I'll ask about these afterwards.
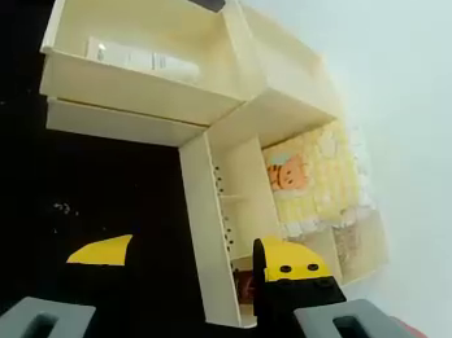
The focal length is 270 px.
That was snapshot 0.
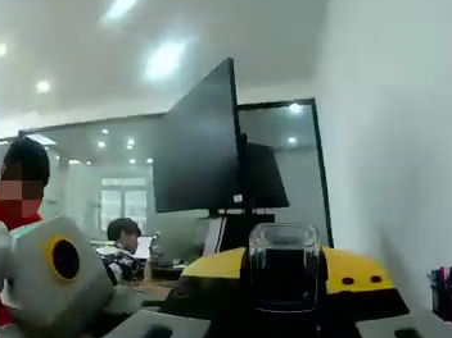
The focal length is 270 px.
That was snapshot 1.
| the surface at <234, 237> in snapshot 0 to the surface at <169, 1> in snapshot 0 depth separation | 9.4 cm |
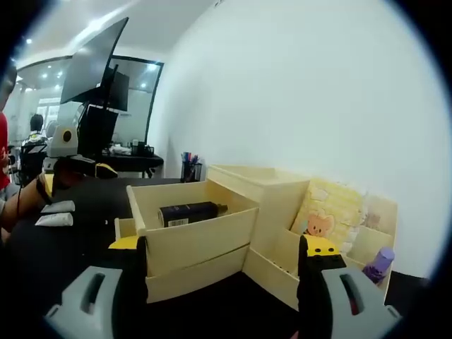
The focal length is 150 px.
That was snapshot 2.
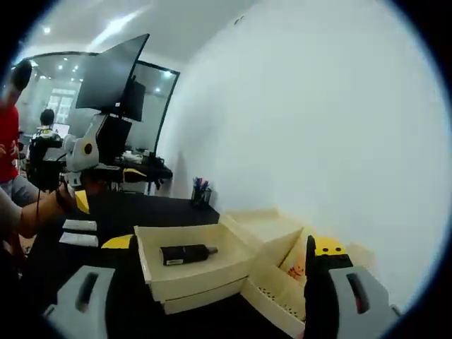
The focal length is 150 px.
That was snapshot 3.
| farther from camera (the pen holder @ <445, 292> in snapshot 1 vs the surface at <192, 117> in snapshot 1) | the surface at <192, 117> in snapshot 1 |
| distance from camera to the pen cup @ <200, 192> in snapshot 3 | 69.7 cm |
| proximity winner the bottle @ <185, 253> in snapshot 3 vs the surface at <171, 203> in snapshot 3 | the bottle @ <185, 253> in snapshot 3 |
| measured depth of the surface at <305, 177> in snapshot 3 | 38.3 cm |
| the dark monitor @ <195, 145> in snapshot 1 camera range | 76.8 cm |
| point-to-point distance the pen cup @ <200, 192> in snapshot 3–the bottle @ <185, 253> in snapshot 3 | 47.0 cm |
